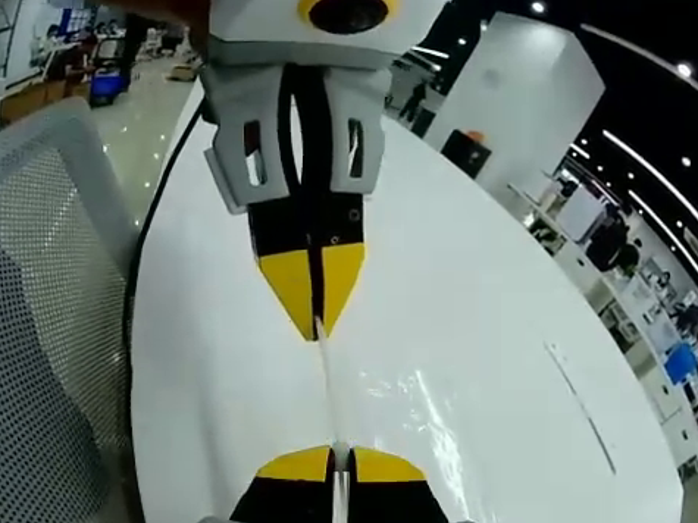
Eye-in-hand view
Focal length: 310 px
Prompt: Need depth of pixel 454,397 from the camera.
A) 0.279 m
B) 0.554 m
Response: A) 0.279 m

Prompt: From where this photo was taken, how far away is pixel 419,385?
A) 0.273 m
B) 0.133 m
Response: A) 0.273 m

Prompt: Which of the two, pixel 285,437 or pixel 529,187, is further from the camera?
A) pixel 285,437
B) pixel 529,187
Response: B) pixel 529,187

Prompt: depth from camera for pixel 185,218
A) 0.165 m
B) 0.307 m
Response: B) 0.307 m

Prompt: How far is pixel 419,385 located from pixel 185,218?
A) 0.300 m
B) 0.499 m
Response: A) 0.300 m

Prompt: Please report the distance between the lens and pixel 553,105.
A) 1.321 m
B) 0.879 m
C) 1.986 m
Response: C) 1.986 m

Prompt: Tell me the distance between pixel 454,397 and pixel 285,437.
A) 0.378 m
B) 0.261 m
C) 0.180 m
Response: C) 0.180 m

